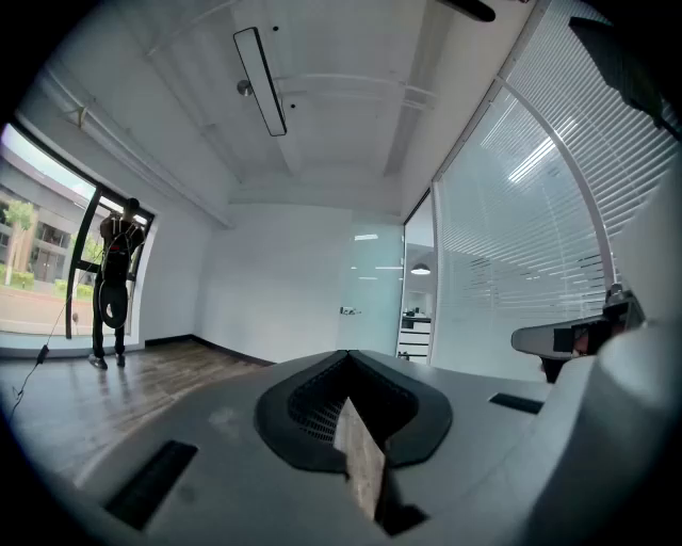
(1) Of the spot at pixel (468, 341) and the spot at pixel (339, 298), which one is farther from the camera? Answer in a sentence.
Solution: The spot at pixel (339, 298) is further away.
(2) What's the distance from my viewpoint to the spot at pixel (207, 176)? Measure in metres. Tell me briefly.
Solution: Somewhere near 1.9 metres.
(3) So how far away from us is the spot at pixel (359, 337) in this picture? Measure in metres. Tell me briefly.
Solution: 2.0 metres from the camera.
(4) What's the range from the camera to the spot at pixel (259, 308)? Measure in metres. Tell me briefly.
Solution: Close to 2.2 metres.
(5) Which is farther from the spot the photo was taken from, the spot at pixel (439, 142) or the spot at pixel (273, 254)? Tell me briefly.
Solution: Farther: the spot at pixel (273, 254)
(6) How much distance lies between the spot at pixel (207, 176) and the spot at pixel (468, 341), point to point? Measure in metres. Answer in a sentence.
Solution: That's roughly 3.7 metres.
